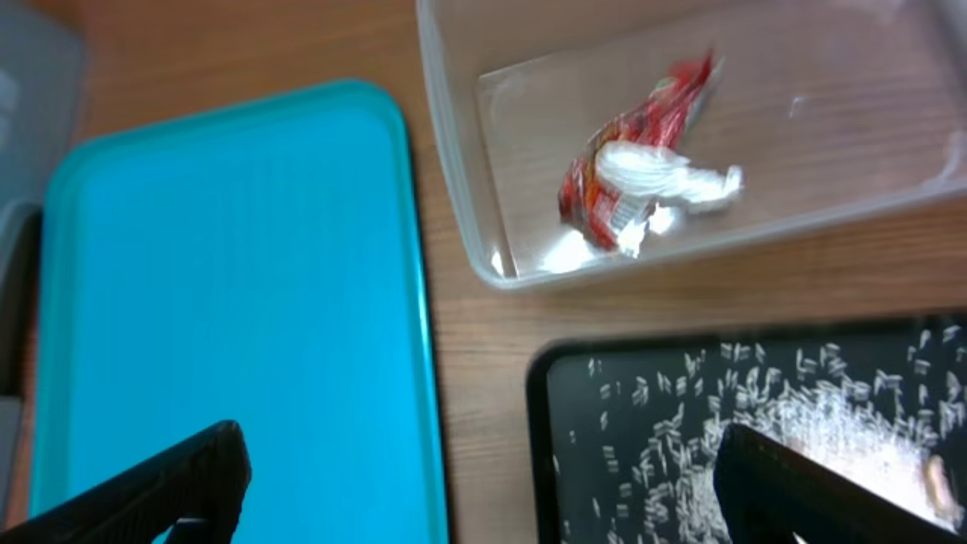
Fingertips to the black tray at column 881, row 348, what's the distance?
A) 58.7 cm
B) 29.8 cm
B) 29.8 cm
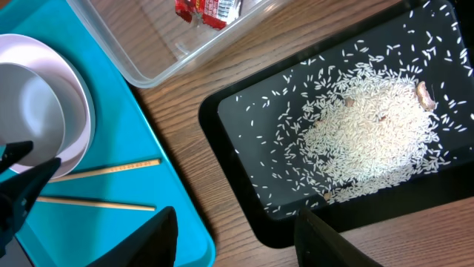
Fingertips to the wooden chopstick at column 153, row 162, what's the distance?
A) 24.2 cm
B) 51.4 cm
A) 24.2 cm
